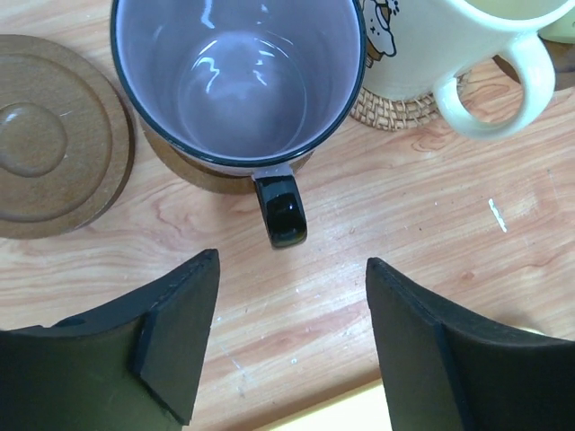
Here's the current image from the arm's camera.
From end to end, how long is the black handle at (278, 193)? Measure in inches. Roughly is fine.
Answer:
1 in
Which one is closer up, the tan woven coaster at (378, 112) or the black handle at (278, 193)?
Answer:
The black handle
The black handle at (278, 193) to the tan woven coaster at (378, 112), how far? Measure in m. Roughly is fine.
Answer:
0.12 m
